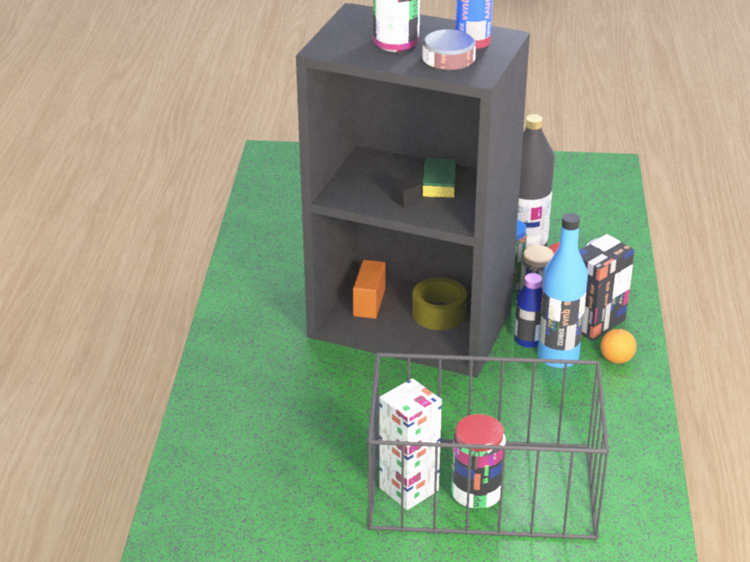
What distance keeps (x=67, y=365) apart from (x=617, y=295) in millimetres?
1552

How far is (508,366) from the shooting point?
2567mm

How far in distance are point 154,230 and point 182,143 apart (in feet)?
1.631

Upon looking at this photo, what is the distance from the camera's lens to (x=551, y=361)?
7.481 ft

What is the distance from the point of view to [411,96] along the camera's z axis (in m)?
2.516

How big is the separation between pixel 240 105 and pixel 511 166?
2334mm

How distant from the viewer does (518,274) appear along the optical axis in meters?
2.725

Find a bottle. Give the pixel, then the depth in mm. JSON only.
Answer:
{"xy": [563, 298], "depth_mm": 2472}

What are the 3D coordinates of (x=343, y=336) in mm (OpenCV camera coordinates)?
(-58, 104, 2610)

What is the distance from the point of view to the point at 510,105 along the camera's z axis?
7.684ft

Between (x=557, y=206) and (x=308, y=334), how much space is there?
2.230ft

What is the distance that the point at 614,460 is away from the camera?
7.757ft

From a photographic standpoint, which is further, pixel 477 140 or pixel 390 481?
pixel 477 140

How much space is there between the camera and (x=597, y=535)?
2.211 m

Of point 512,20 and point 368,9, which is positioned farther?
point 512,20

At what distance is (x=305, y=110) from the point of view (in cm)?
235.0

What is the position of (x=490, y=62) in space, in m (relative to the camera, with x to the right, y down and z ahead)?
(0.186, -0.352, 2.275)

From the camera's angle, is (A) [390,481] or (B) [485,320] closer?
(A) [390,481]
